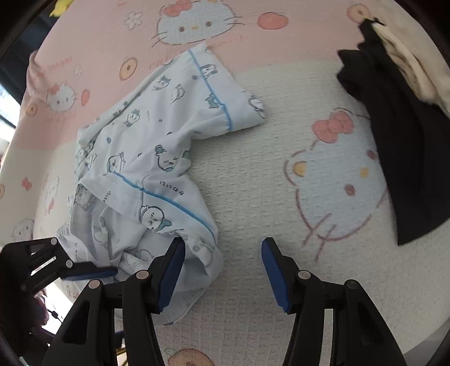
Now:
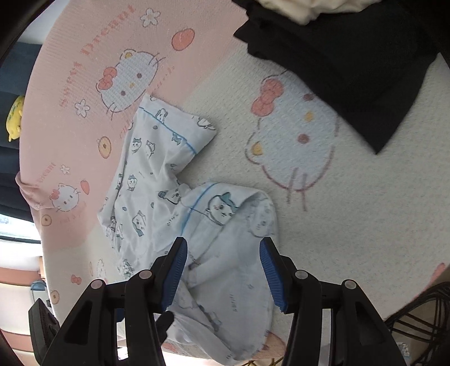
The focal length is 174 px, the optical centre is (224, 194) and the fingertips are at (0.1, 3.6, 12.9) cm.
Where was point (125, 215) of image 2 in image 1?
[106, 147]
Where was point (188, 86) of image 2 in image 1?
[253, 61]
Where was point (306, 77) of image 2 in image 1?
[382, 137]
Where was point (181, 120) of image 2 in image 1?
[229, 87]
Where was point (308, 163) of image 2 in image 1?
[342, 216]
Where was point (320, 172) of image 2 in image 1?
[348, 232]
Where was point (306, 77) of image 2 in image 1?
[381, 137]
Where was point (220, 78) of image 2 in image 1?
[293, 76]
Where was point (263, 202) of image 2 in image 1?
[277, 227]
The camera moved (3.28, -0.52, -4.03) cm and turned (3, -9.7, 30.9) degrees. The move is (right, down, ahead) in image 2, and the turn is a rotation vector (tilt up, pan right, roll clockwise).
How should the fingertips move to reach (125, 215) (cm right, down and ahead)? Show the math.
Match in image 1: (106, 147)
Lens distortion: too large to triangulate
Depth ≈ 27.8 cm
Right of the camera ≈ -18.1 cm
Down from the camera ≈ 3.7 cm
Offset = (right, down, depth) − fingertips = (-18.1, 3.7, 27.8) − (0.1, 3.6, 12.9) = (-18.2, 0.1, 14.9) cm
Between the fingers? no
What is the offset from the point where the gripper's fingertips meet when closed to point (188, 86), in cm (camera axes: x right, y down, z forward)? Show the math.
Match in image 1: (253, 61)
Lens distortion: too large to triangulate
Depth ≈ 24.5 cm
Right of the camera ≈ -6.2 cm
Down from the camera ≈ -18.2 cm
Offset = (right, down, depth) − fingertips = (-6.2, -18.2, 24.5) − (0.1, 3.6, 12.9) = (-6.3, -21.8, 11.6) cm
Between the fingers? no
